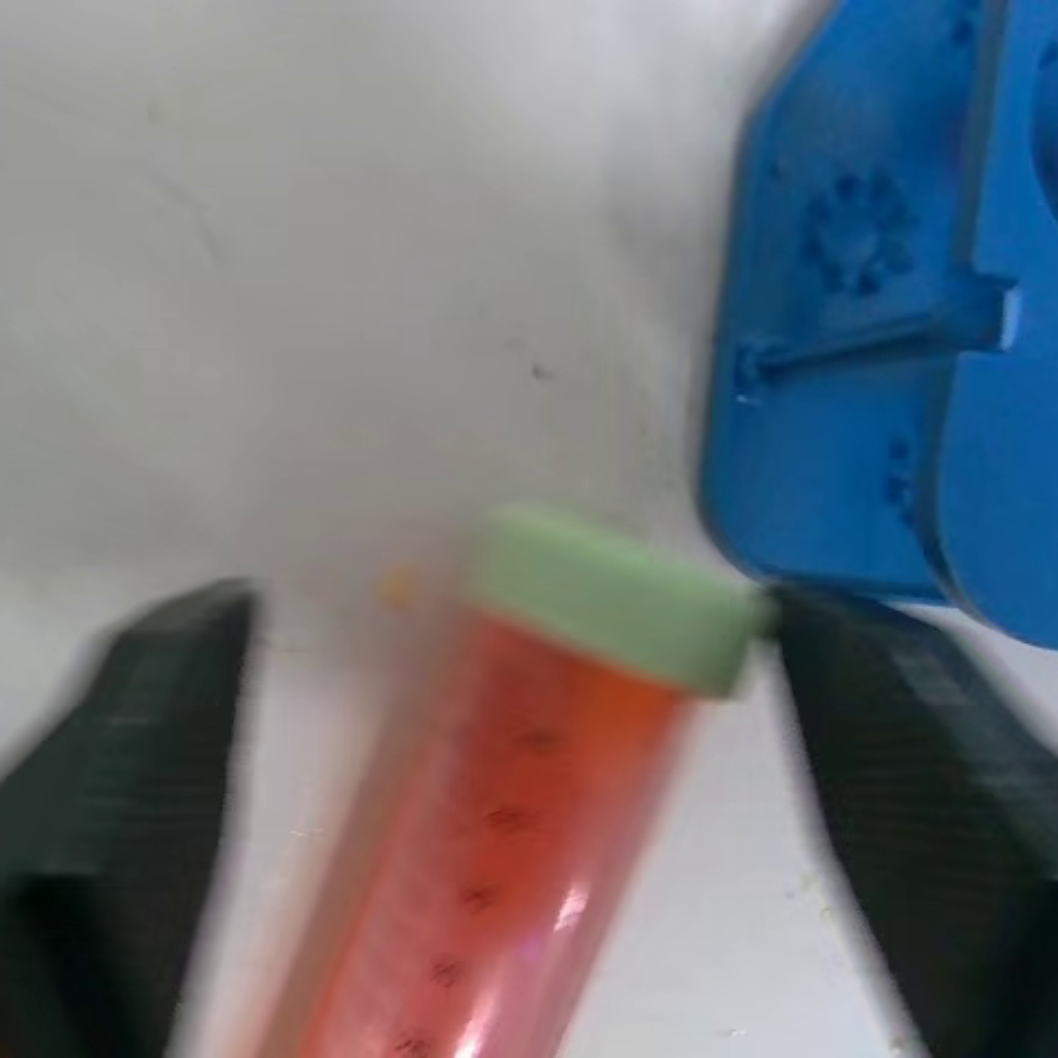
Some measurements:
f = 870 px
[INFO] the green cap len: 4cm
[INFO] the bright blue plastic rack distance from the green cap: 4cm
